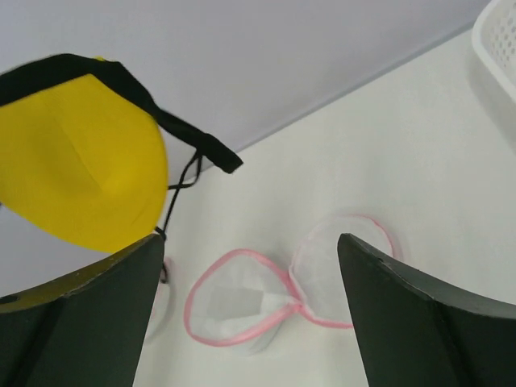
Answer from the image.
1. Starting at the middle of the photo, does the path to the white basket @ [495, 26] head away from or towards the right border?
towards
2. Which side edge of the frame is the white basket @ [495, 26] farthest from: right or left?
left
